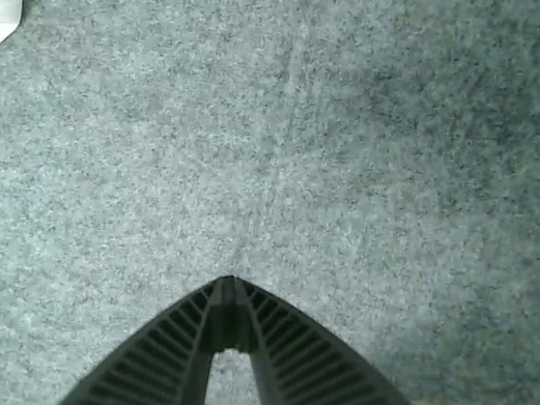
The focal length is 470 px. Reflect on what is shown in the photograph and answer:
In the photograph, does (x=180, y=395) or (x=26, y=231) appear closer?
(x=180, y=395)

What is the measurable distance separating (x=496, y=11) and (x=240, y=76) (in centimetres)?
11.0

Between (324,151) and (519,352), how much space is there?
0.14 m

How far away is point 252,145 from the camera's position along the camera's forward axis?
0.21m

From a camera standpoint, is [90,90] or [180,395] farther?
[90,90]

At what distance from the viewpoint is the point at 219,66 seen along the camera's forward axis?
20.7 cm

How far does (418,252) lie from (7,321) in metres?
0.21

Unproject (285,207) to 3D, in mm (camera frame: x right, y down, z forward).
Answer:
(7, 2, 219)

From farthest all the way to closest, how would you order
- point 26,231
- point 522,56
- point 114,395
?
point 26,231 > point 522,56 > point 114,395

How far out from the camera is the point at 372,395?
3.33 inches

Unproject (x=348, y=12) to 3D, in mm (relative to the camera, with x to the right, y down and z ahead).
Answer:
(33, -80, 201)

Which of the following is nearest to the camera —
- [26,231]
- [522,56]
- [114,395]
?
[114,395]

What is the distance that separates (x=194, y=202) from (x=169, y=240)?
0.02m

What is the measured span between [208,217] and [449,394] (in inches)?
5.88

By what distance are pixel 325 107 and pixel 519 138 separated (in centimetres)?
8.6

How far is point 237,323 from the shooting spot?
11.9cm

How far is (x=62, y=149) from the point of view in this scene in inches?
8.57

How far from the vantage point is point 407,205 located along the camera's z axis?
21.7 centimetres

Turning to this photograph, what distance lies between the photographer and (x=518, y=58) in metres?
0.20

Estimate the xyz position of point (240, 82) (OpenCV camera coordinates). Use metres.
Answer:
(-0.013, -0.053, 0.208)

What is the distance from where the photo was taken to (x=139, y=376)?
0.09 meters

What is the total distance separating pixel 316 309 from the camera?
0.750 feet

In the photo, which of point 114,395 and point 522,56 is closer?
point 114,395
